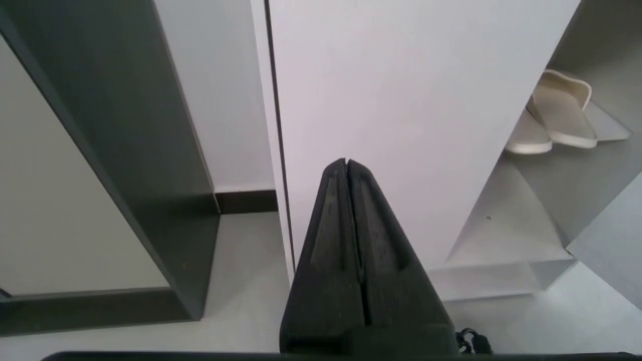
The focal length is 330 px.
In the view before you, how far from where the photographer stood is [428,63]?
27.4 centimetres

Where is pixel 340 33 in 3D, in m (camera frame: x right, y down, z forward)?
(0.016, -0.113, 0.248)

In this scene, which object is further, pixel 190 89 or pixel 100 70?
pixel 190 89

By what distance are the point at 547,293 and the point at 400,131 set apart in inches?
22.58

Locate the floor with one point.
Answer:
(241, 250)

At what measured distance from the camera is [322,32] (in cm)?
24.5

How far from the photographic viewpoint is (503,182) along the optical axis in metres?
0.681

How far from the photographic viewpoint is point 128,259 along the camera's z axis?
17.71 inches

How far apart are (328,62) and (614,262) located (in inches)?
21.35

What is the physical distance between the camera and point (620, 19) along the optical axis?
0.472m

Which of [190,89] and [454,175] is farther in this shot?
[190,89]

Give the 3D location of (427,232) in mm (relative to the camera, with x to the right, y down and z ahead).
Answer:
(150, 66, 462)

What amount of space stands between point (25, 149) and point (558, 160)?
757 mm

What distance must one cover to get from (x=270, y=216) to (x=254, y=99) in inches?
12.08

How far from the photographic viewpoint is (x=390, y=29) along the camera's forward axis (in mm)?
250

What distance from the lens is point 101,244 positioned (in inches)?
16.51

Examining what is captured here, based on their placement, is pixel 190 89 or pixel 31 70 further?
pixel 190 89

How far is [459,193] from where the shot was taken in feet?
1.333
